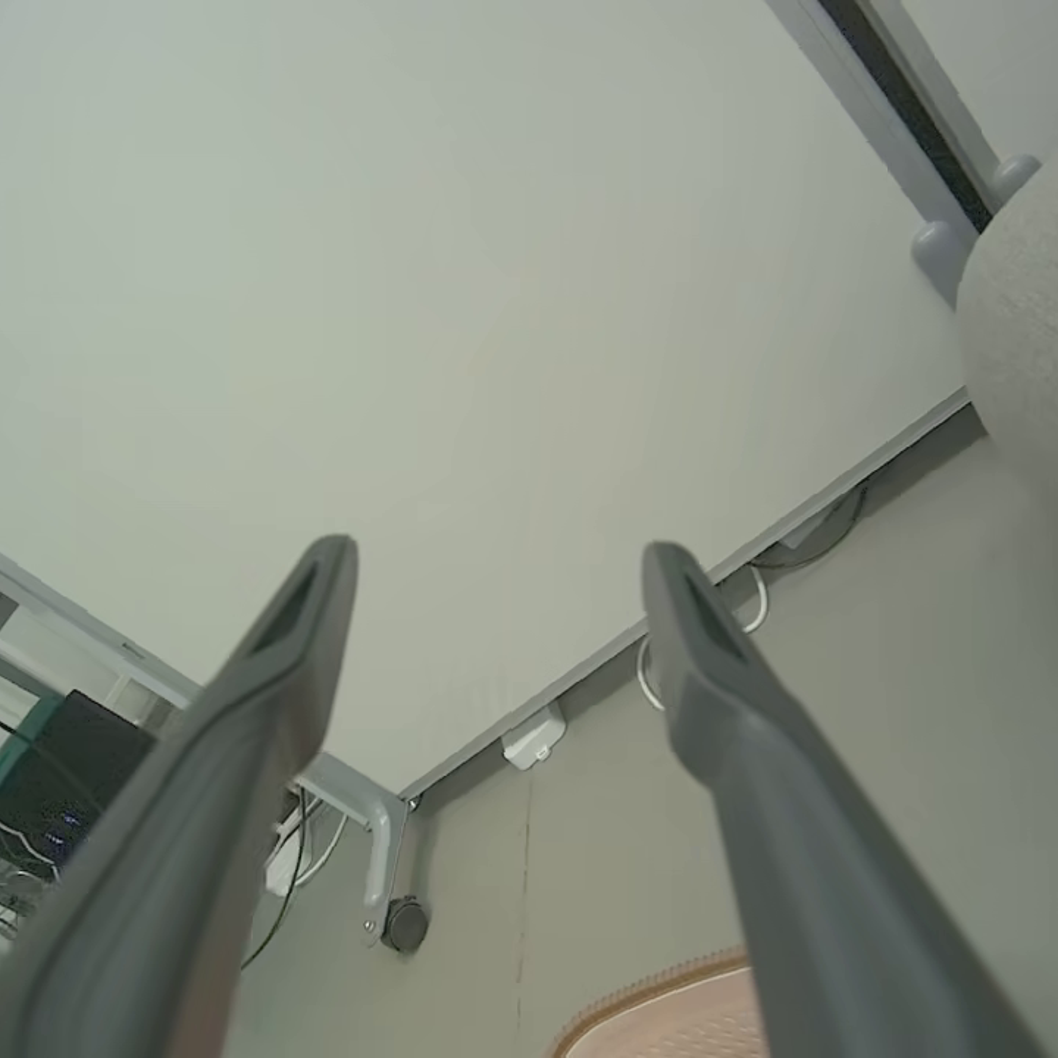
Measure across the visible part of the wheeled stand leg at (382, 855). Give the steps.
Real size ≈ 25.8 cm
Edges: (343, 762), (420, 945)
Size in the image = √((420 − 343)² + (945 − 762)²) = 199 px
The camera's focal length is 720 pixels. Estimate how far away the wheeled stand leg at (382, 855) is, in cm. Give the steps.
Depth = focal length × real size ÷ size in the image = 720 × 25.8 ÷ 199 = 93.3 cm
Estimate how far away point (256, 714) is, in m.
0.075
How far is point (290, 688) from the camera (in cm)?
8.0
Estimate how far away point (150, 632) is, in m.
0.908
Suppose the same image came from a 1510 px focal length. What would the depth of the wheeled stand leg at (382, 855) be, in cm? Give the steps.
Depth = focal length × real size ÷ size in the image = 1510 × 25.8 ÷ 199 = 195.8 cm
